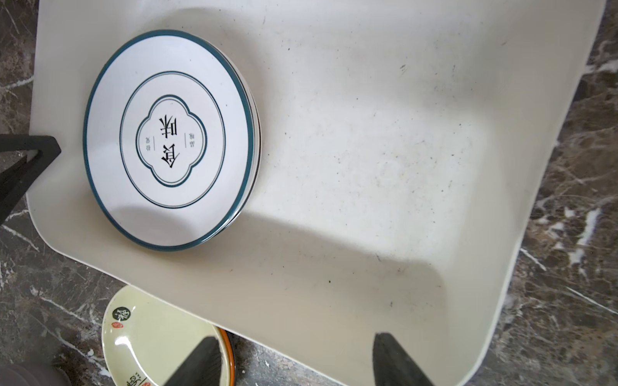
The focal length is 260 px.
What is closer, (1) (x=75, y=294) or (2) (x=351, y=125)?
(2) (x=351, y=125)

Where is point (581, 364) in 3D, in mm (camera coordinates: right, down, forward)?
(198, 117, 193)

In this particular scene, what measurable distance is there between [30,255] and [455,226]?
0.510 metres

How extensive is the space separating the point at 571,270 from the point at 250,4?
323 millimetres

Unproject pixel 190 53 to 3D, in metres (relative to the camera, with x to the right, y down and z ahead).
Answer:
(-0.100, -0.109, 0.216)

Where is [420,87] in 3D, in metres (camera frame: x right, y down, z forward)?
(0.085, -0.076, 0.206)

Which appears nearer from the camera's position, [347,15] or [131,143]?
[347,15]

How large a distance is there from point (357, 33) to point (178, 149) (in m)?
0.179

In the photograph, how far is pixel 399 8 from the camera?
0.677 feet

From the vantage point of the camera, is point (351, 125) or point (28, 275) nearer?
point (351, 125)

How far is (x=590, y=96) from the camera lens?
18.7 centimetres

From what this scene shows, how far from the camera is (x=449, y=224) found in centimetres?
20.5

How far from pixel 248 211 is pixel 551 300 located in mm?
248

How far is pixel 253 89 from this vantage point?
241 millimetres

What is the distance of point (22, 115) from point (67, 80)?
0.171 meters

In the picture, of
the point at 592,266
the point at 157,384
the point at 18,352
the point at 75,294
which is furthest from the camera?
the point at 18,352

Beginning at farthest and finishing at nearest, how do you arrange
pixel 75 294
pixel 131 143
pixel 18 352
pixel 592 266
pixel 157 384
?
pixel 18 352 → pixel 75 294 → pixel 157 384 → pixel 131 143 → pixel 592 266

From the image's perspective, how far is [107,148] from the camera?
9.72 inches

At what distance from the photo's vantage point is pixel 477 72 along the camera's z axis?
0.197 m

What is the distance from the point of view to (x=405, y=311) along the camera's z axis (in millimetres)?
209

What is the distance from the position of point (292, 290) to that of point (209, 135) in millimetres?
145

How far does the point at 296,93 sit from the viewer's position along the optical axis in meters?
0.231

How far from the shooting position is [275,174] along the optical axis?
0.239 metres
